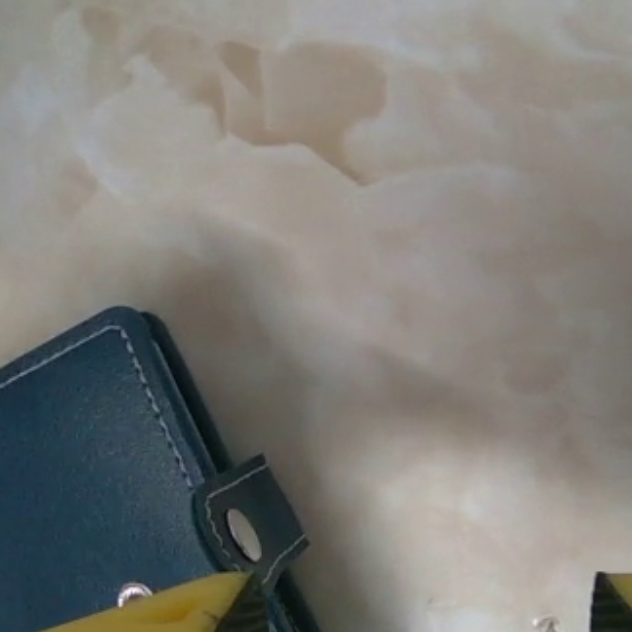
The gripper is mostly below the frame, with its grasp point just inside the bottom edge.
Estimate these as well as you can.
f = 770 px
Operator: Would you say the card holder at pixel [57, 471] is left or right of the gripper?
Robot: Left, that's it.
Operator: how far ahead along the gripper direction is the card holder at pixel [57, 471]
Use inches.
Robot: Roughly 2.1 inches.
